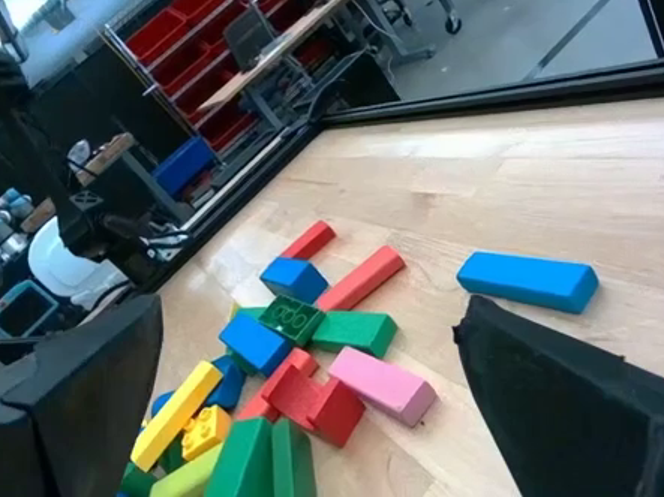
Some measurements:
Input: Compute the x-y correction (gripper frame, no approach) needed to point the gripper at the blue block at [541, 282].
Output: Right: 13.9 cm, down: 6.4 cm
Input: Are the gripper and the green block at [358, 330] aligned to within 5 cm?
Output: Nope
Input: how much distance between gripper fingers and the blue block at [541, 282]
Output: About 20.9 cm
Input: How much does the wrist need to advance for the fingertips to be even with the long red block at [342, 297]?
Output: About 24.0 cm
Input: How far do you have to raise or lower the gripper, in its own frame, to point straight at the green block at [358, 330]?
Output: Down: 12.6 cm
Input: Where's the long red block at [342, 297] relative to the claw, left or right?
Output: Right
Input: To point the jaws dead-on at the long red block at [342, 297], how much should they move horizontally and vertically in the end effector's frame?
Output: Right: 4.6 cm, down: 12.6 cm
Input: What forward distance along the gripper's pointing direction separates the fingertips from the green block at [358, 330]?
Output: About 19.4 cm
